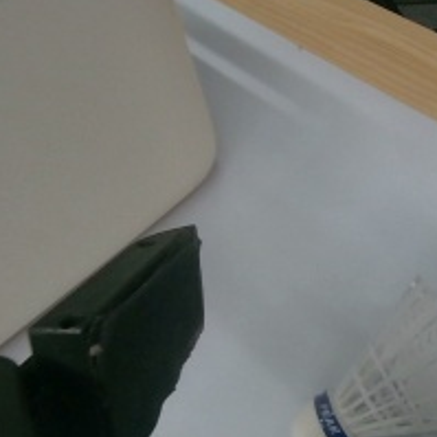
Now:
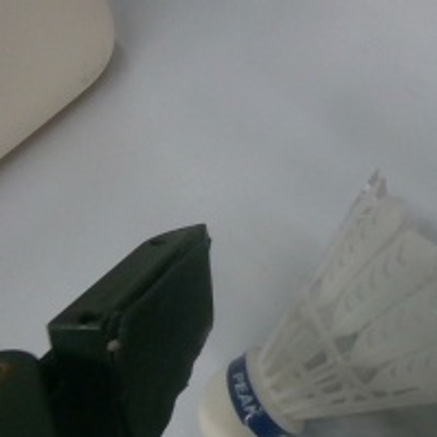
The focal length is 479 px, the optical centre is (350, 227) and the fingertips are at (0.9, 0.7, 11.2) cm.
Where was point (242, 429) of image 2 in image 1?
out of view
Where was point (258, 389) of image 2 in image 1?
[337, 415]
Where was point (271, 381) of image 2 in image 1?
[346, 410]
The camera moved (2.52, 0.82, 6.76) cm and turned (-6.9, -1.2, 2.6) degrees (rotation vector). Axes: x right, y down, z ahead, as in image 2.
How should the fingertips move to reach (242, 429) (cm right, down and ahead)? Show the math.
Match in image 1: out of view, so can't triangulate
Depth ~ 12.1 cm
Right of the camera = (x - centre x) * depth / focal length = (242 - 350) * 12.1 / 479 = -2.7 cm
Down from the camera = (y - centre y) * depth / focal length = (429 - 227) * 12.1 / 479 = 5.1 cm
Offset = (right, down, depth) - fingertips = (-2.7, 5.1, 12.1) - (0.9, 0.7, 11.2) = (-3.6, 4.4, 0.9) cm
Between the fingers? no
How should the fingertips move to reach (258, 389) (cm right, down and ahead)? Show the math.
Match in image 1: (337, 415)
Lens distortion: small
With the camera's turn undone = (337, 415) rotated by (6.9, 1.2, -2.6) degrees = (354, 351)
Parallax in x = 354 - 258 = 96 px
Pixels from centre = 354 - 350 = 4 px
Depth = (focal length * move right - pixels from centre * move ahead) / parallax = (479 * 2.52 - 4 * 6.76) / 96 = (1207.08 - 27.04) / 96 = 1180.04 / 96 = 12.3 cm
Right of the camera = (x - centre x) * depth / focal length = (258 - 350) * 12.3 / 479 = -2.4 cm
Down from the camera = (y - centre y) * depth / focal length = (389 - 227) * 12.3 / 479 = 4.2 cm
Offset = (right, down, depth) - fingertips = (-2.4, 4.2, 12.3) - (0.9, 0.7, 11.2) = (-3.3, 3.5, 1.1) cm
Between the fingers? no
